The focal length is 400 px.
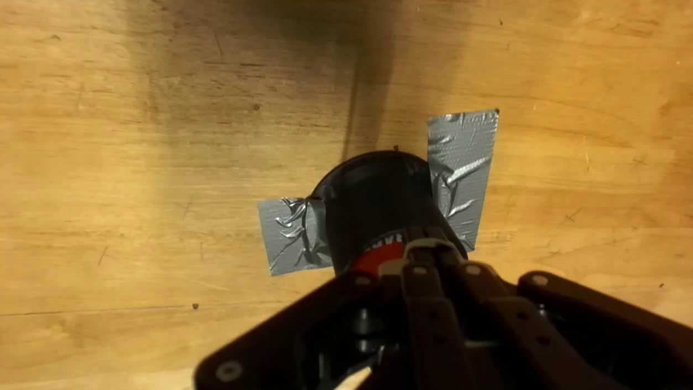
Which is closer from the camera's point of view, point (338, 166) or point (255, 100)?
point (255, 100)

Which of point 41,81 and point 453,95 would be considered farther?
point 453,95

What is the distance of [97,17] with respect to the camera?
198 mm

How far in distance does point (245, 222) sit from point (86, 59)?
0.422 ft

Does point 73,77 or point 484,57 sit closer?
point 73,77

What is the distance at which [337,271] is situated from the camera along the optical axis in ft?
0.787

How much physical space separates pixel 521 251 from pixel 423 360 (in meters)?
0.298

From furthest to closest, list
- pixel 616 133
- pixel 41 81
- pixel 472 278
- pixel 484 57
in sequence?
1. pixel 616 133
2. pixel 484 57
3. pixel 41 81
4. pixel 472 278

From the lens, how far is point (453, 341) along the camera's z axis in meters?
0.088

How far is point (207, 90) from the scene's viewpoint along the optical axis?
0.738 ft

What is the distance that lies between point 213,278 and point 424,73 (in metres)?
0.206

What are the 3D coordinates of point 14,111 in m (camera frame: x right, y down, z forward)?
(-0.173, -0.044, 0.214)

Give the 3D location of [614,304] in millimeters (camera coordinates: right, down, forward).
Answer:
(72, 29, 108)

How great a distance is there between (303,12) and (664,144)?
0.287 metres

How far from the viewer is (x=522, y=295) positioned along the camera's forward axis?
117 millimetres

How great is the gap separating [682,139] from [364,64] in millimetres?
259

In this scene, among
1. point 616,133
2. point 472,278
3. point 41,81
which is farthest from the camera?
point 616,133

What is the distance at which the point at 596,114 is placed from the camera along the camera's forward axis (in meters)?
0.280

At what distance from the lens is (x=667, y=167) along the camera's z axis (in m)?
0.320

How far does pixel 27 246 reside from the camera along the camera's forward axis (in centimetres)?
25.8

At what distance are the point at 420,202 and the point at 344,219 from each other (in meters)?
0.047

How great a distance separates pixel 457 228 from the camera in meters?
0.316

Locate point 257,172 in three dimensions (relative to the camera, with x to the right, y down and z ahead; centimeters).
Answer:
(-5.6, -1.4, 25.9)
